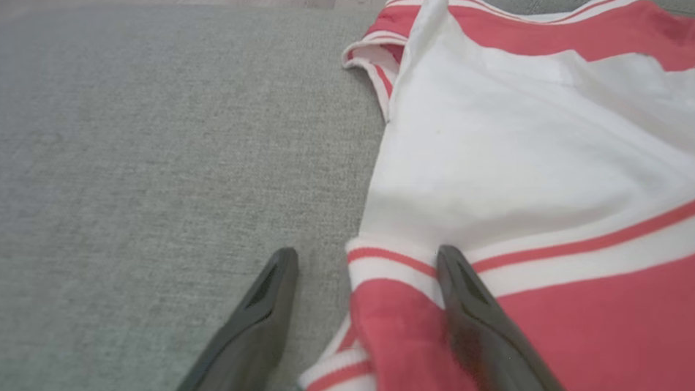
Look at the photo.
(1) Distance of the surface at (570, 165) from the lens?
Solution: 0.107 m.
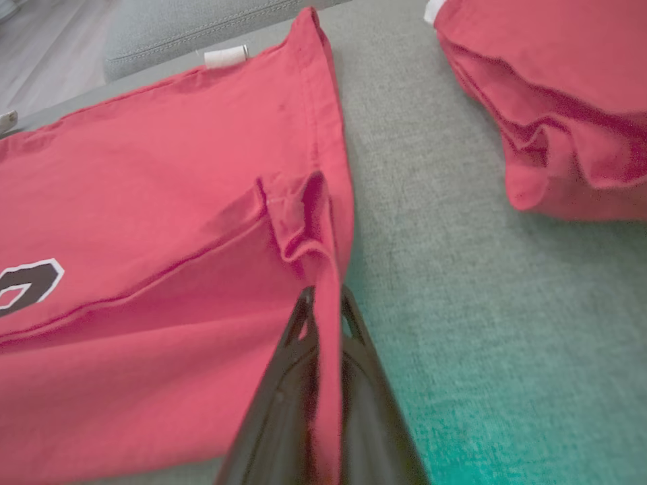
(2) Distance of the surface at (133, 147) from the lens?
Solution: 0.197 m.
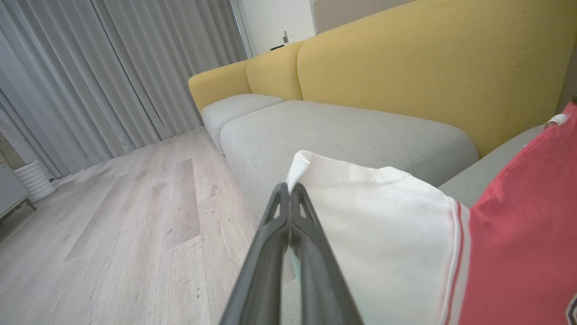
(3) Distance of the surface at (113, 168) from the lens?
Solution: 2.423 m.
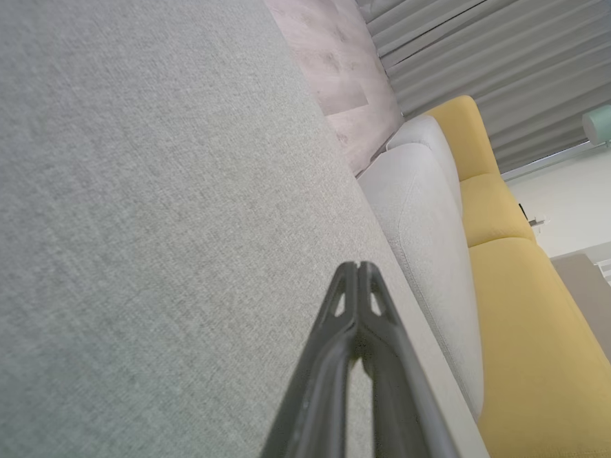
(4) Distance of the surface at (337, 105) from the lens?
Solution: 1.669 m.
